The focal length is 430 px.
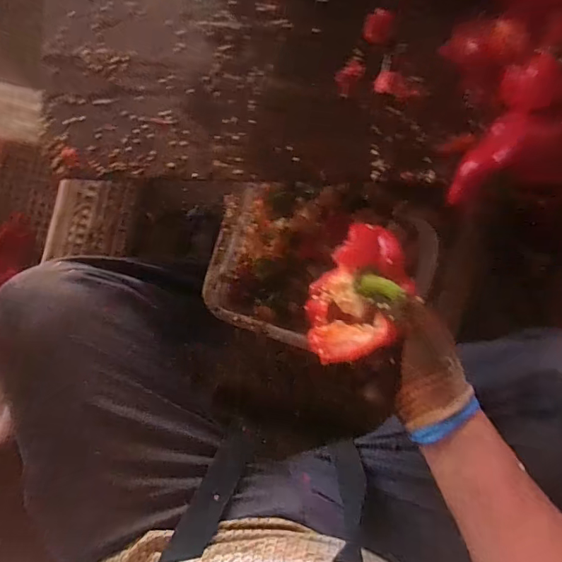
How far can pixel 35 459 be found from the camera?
428mm

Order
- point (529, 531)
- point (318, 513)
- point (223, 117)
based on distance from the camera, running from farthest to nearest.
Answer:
point (223, 117)
point (318, 513)
point (529, 531)

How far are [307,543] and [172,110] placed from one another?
1.626ft

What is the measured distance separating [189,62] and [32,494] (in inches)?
20.48

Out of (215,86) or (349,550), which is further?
(215,86)

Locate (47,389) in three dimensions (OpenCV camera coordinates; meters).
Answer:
(-0.243, 0.112, 0.441)

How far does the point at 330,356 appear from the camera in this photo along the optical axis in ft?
1.36

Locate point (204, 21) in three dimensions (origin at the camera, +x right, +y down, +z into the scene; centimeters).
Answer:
(-9.8, -33.4, 53.8)

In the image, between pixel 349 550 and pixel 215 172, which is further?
pixel 215 172

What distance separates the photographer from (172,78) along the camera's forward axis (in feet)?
1.76

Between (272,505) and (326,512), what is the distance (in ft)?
0.17

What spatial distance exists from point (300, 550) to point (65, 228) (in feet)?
1.70

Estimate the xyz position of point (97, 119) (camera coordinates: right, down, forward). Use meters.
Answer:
(-0.237, -0.209, 0.538)

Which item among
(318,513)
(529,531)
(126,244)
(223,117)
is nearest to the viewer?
(529,531)

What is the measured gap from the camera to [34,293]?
436mm

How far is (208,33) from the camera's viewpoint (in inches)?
21.18

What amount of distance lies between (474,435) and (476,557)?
0.10m

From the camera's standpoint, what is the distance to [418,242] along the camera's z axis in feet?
2.18

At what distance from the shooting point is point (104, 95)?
537mm

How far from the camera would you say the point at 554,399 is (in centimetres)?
43.9

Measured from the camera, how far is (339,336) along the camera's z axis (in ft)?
1.34

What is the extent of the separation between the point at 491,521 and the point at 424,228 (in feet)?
1.34

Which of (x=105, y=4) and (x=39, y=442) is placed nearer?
(x=39, y=442)
